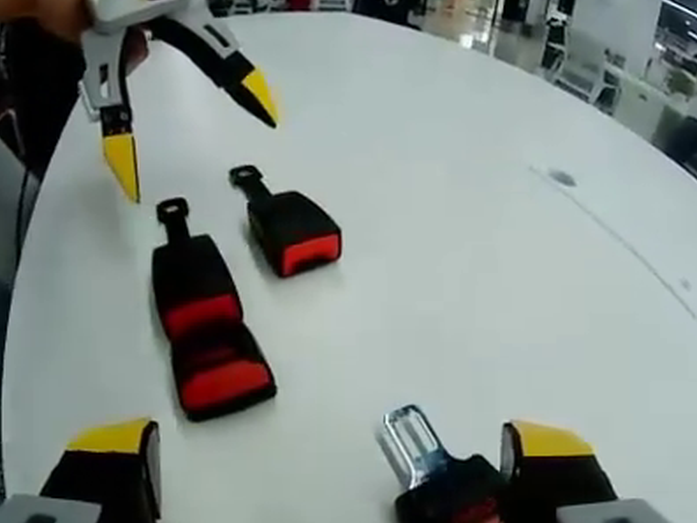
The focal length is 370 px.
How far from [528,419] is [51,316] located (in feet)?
1.111

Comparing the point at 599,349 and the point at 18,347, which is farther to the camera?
the point at 599,349

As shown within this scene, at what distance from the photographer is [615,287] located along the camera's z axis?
1.020ft

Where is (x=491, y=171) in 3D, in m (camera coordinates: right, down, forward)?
(0.180, -0.111, 0.431)

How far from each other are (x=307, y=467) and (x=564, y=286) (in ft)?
0.882

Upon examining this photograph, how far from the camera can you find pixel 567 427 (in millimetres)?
198

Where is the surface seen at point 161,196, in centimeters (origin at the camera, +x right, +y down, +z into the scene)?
(-18.3, -6.5, 33.0)

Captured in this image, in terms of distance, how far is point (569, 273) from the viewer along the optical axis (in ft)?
1.037

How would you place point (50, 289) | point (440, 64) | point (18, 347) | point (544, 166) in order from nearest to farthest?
point (18, 347) < point (50, 289) < point (544, 166) < point (440, 64)

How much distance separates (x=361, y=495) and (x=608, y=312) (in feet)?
0.895

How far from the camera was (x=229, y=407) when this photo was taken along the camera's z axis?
0.177m

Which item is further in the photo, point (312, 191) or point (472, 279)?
point (312, 191)

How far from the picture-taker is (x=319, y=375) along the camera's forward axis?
0.698 ft

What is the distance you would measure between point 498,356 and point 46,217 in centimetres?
42.9

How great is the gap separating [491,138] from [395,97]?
0.165 metres

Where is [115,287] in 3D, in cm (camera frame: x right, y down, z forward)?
(-17.4, 1.9, 23.9)

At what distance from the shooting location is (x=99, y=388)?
0.179 meters

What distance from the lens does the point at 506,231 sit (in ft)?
1.151

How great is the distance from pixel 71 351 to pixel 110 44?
0.216 m

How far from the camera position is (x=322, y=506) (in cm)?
15.5

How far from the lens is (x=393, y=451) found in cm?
18.1

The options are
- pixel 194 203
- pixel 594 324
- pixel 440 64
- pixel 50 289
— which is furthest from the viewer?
pixel 440 64

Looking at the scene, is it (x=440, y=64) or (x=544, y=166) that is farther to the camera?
(x=440, y=64)
